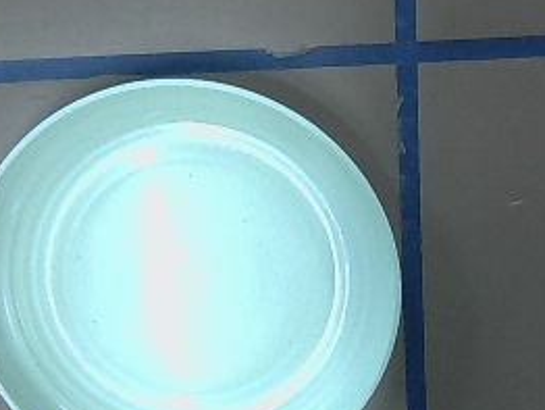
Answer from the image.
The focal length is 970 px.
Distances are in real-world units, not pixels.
1. Say how far the point at (514, 275) is from the point at (269, 369).
12.8 centimetres
2. Can you tell if the point at (417, 96) is more than 100 centimetres away from the camera? Return a boolean.
False
3. How far is it from the point at (246, 59) over to the point at (30, 63)?
9.7 centimetres
4. Could you estimate how far the point at (30, 63) is from the camera?
45.6 centimetres
5. camera to the point at (269, 369) distance pls
47.4 centimetres
6. Need depth of the point at (500, 279) from the camera.
46.5 centimetres
7. What's the camera depth reading for the point at (514, 275)?
46.5 centimetres
8. How distant is the point at (358, 1) from the point at (500, 279)?
14.9 centimetres
